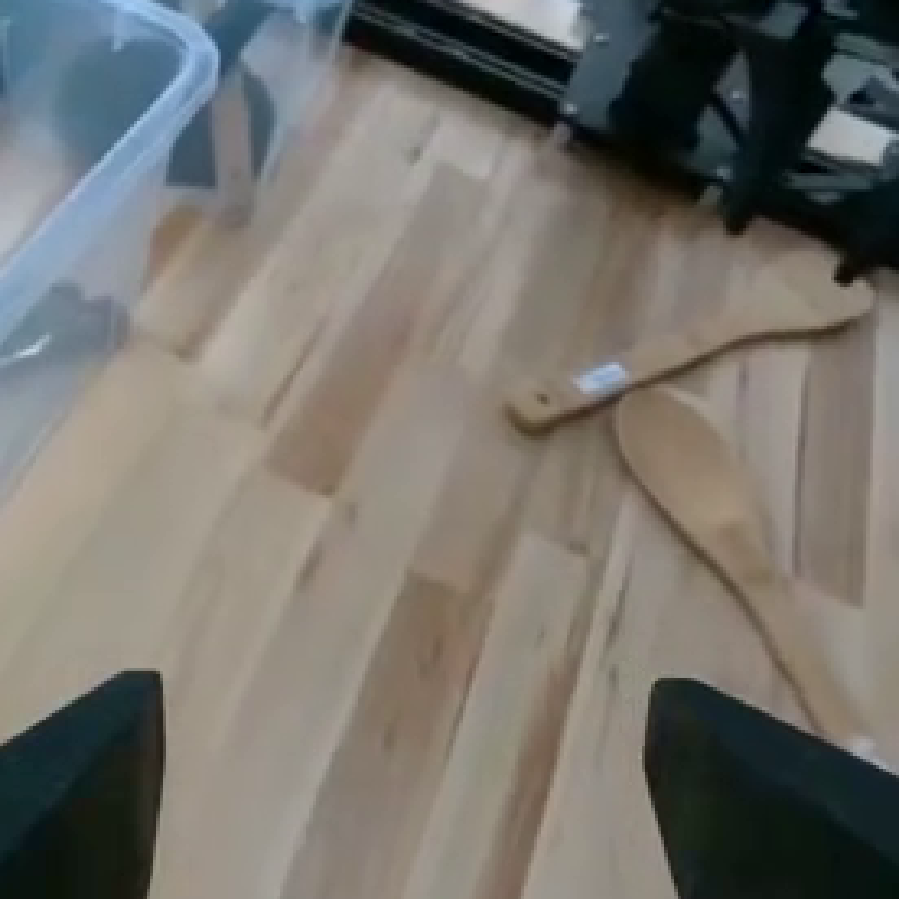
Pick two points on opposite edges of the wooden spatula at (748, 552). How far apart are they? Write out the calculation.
Actual span: about 19.0 cm
Edges: (633, 394), (849, 692)
Span in the image = sqrt((849 - 633)^2 + (692 - 394)^2) = 368 px
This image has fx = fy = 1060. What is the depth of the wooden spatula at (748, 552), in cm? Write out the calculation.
Distance from the camera = focal length * actual span / span in the image = 1060 * 19.0 / 368 = 54.7 cm
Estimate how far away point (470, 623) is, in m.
0.479
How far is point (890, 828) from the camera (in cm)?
7.2
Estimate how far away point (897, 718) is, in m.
0.501
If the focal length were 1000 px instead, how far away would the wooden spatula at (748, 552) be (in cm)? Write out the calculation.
Distance from the camera = focal length * actual span / span in the image = 1000 * 19.0 / 368 = 51.6 cm
